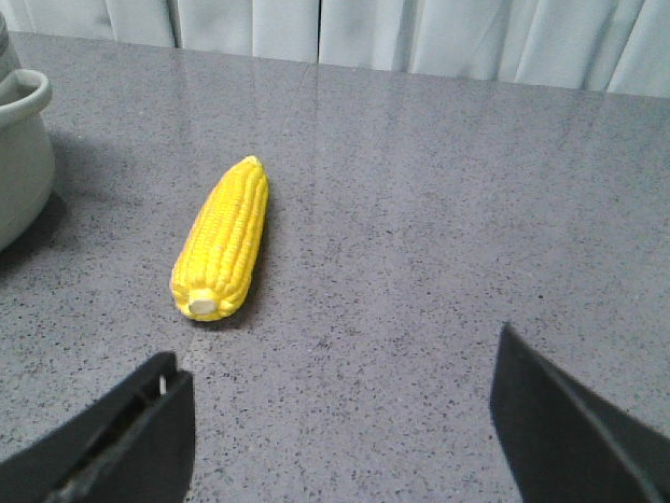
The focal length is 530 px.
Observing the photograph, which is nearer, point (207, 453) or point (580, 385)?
point (580, 385)

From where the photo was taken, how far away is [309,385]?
0.322 metres

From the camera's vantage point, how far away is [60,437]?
8.1cm

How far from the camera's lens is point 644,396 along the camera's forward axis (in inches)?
13.10

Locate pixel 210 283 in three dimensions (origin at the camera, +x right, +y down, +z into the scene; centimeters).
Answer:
(-7.6, 2.0, 32.5)

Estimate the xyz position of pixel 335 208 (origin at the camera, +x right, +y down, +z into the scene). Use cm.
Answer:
(0.0, -3.8, 46.5)

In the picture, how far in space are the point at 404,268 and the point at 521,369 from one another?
0.310m

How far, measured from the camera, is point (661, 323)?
0.383m

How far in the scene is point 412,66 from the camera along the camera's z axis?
718 mm

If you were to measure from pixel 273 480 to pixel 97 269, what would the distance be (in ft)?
0.678

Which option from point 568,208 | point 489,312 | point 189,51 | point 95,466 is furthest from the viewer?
point 189,51

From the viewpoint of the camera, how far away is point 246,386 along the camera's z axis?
31.9 centimetres

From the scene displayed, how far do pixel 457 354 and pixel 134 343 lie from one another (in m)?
0.207

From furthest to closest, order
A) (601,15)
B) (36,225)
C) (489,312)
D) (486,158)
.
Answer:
(601,15), (486,158), (36,225), (489,312)

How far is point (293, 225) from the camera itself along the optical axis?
0.442 metres

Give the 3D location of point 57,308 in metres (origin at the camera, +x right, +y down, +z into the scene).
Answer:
(-0.185, 0.038, 0.355)

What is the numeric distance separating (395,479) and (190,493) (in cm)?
10.5

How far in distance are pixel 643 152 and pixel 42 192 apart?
0.588 metres

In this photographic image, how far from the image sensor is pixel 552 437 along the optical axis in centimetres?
8.9

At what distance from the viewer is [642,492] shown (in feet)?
0.210

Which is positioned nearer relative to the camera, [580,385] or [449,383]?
[580,385]

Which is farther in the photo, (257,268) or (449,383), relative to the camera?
(257,268)
